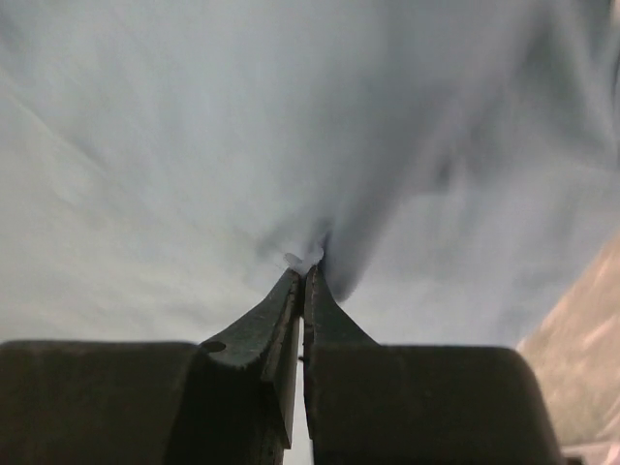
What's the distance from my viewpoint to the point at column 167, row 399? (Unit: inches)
1.2 in

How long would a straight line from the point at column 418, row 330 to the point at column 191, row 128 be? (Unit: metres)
0.171 m

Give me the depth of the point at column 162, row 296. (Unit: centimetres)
20.5 cm

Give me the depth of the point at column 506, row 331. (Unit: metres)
0.240 m

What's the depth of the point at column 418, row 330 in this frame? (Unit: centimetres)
23.2 cm

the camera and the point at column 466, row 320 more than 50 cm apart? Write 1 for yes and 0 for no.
0

